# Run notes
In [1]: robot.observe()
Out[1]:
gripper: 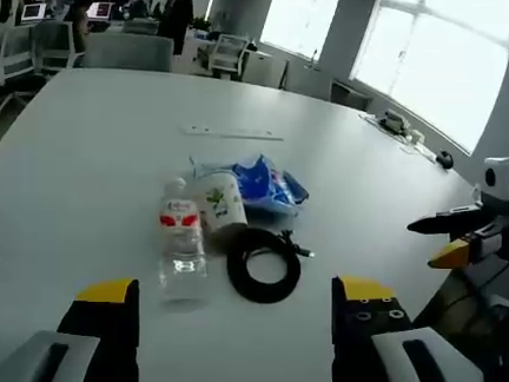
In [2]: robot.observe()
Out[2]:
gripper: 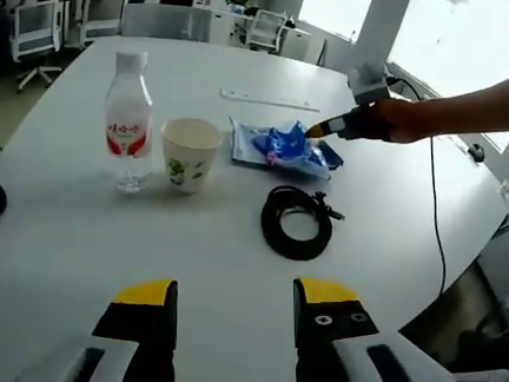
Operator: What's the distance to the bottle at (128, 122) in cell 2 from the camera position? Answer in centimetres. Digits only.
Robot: 22.1
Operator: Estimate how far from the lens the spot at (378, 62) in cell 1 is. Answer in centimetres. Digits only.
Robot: 238.6
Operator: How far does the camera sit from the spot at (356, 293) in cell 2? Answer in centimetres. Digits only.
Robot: 28.0
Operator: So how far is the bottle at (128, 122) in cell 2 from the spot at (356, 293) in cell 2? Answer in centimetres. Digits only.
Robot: 33.0
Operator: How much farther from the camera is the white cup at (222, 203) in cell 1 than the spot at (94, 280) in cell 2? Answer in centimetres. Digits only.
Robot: 11.8
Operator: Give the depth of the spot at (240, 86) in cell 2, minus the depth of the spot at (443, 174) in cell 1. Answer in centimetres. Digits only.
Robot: -49.0
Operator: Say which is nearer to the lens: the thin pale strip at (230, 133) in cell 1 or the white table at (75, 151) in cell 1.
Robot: white table
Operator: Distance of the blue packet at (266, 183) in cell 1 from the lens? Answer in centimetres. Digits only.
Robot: 41.2
